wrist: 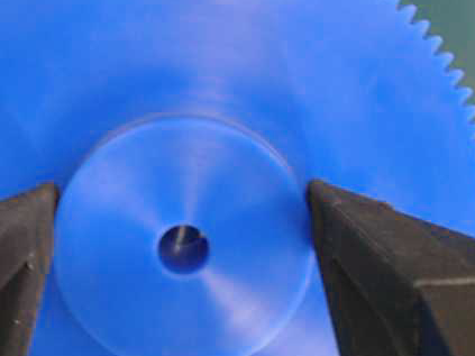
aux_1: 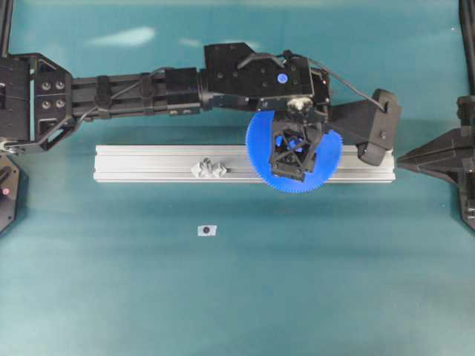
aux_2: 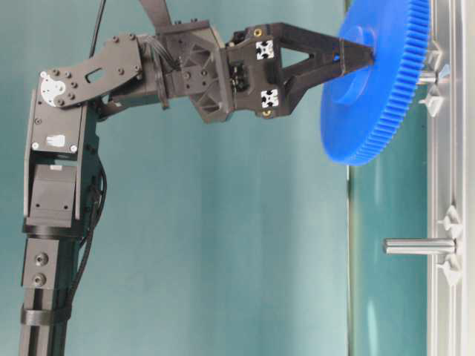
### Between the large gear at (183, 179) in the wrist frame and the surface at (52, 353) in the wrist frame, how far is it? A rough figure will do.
6 cm.

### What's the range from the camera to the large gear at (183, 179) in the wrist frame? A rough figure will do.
16 cm.

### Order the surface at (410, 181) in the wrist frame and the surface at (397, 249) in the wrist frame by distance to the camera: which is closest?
The surface at (397, 249) in the wrist frame.

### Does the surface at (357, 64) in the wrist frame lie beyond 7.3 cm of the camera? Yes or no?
Yes.

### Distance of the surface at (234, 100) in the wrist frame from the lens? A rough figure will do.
17 cm.

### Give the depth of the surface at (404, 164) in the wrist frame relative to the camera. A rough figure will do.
18 cm.

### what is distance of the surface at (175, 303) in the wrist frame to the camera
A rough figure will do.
17 cm.

